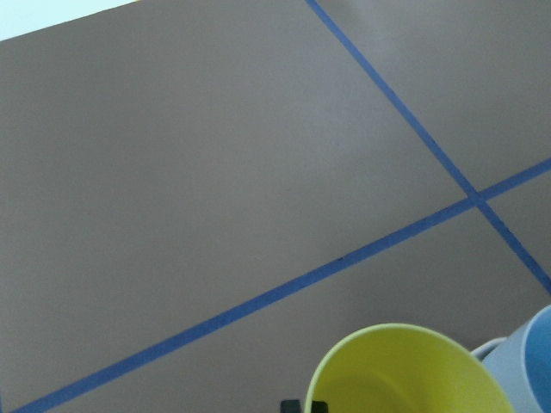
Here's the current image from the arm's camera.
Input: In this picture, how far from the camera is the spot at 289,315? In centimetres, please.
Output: 34.2 cm.
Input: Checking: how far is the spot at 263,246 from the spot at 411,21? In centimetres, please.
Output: 40.0 cm.
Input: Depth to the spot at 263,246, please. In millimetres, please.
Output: 374 mm.
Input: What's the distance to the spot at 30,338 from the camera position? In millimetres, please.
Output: 326 mm.
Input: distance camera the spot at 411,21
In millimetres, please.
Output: 554 mm.
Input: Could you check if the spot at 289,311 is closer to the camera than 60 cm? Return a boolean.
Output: True
